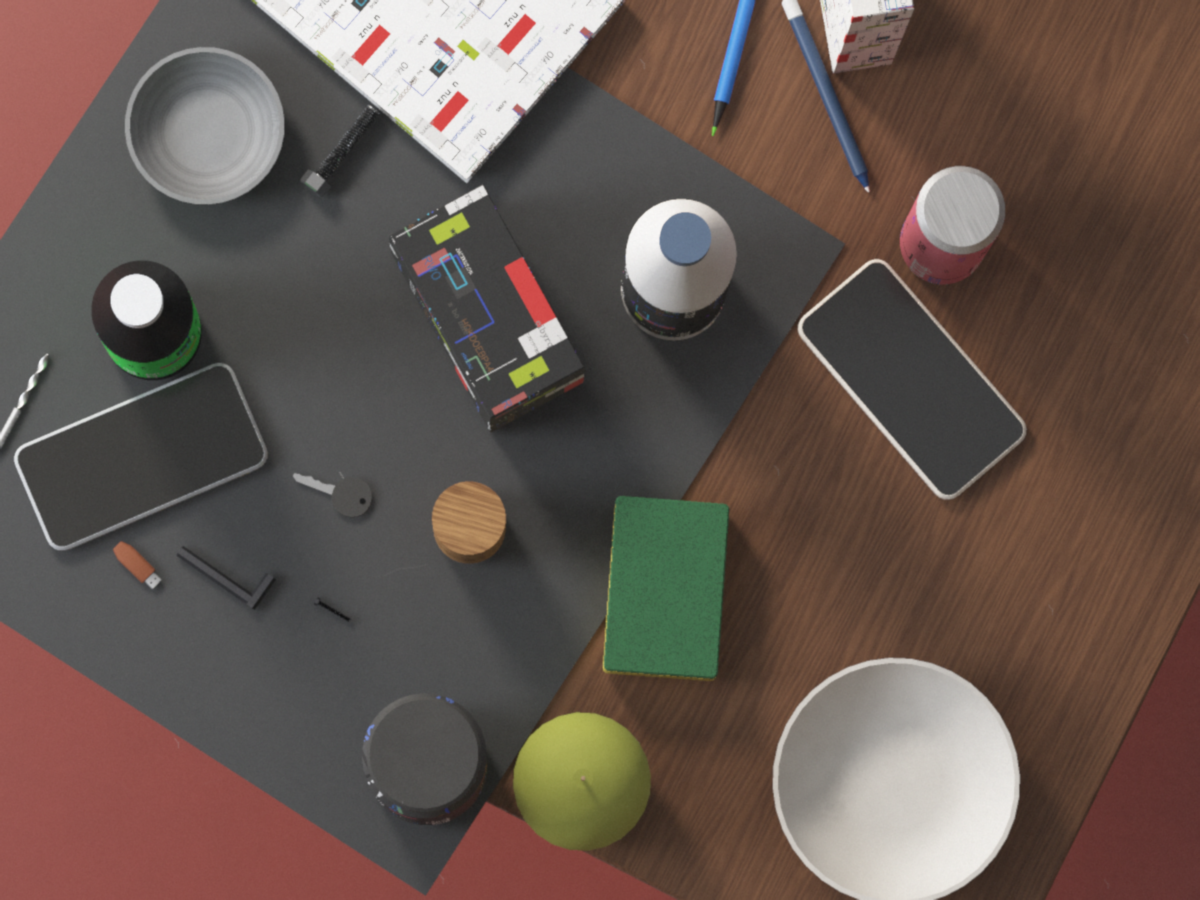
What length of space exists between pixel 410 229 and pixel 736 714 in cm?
36.0

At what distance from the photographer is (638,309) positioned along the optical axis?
10.055ft

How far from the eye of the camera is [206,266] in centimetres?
312.9

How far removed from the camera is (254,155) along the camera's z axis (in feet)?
10.270

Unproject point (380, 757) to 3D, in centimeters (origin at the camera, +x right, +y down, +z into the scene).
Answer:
(-12.8, 18.0, 295.9)

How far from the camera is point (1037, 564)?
312.1 cm

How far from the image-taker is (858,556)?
3.120 metres

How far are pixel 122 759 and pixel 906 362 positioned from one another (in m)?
0.882

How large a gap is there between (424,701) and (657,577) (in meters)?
0.197

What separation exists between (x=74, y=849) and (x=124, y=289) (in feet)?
2.851

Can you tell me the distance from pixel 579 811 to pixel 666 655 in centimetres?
11.8

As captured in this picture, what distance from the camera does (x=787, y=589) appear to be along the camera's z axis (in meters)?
3.117

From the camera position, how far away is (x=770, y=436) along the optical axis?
3.127 meters

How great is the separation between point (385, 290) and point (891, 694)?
0.400m

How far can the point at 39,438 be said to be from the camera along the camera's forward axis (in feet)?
10.199

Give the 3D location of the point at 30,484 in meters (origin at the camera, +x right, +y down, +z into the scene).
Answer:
(-0.350, 0.021, 3.104)

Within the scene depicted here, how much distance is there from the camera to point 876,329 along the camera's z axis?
3.127 meters

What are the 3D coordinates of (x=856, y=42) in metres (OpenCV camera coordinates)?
(0.155, -0.246, 3.058)
